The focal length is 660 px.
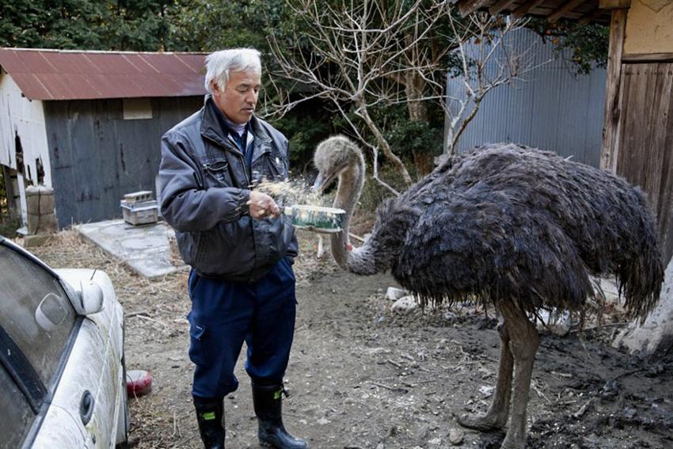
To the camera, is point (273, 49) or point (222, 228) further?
point (273, 49)

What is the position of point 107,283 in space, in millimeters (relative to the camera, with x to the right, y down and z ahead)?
(-1262, 327, 3629)

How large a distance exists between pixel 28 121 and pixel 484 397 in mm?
10324

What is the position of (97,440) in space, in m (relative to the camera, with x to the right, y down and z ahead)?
(-0.80, 0.73, 2.22)

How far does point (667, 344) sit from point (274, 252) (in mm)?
3069

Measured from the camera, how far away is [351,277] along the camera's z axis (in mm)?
7176

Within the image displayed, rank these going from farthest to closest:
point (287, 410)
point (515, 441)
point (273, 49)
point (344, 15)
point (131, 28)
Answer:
point (131, 28) → point (273, 49) → point (344, 15) → point (287, 410) → point (515, 441)

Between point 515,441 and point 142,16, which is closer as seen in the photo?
point 515,441

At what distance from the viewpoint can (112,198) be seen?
11.9 metres

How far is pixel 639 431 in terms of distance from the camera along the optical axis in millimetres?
3574

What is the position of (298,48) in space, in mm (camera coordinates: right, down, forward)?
(-568, -2655, 9953)

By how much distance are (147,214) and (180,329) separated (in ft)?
13.6

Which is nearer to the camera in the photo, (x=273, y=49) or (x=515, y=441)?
(x=515, y=441)

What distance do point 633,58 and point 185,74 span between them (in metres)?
9.06

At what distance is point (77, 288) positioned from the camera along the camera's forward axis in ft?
10.8

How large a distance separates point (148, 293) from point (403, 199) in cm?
403

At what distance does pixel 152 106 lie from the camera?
12055 millimetres

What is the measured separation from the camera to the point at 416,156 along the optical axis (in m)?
10.4

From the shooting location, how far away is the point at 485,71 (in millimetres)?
9883

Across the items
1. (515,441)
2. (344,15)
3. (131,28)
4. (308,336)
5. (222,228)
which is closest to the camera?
(222,228)

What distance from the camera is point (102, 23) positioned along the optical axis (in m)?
17.3

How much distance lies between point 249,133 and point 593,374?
2784 mm

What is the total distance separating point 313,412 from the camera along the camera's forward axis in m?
3.89
